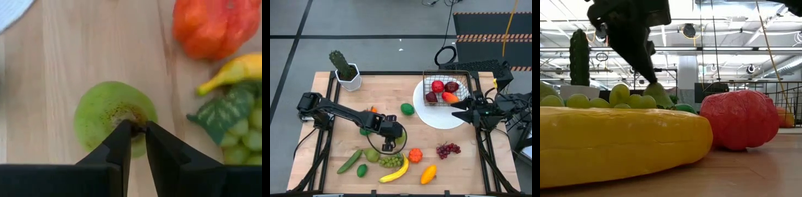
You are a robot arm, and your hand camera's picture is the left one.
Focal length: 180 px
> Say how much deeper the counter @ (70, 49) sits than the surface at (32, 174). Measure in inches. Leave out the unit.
6.5
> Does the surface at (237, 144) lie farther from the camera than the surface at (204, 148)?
no
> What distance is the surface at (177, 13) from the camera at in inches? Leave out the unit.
6.4
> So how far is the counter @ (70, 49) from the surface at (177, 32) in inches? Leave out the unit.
4.6
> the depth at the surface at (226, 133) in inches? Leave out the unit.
6.0
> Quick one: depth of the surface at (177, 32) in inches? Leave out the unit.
6.8
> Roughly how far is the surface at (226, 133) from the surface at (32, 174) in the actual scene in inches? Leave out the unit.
6.2
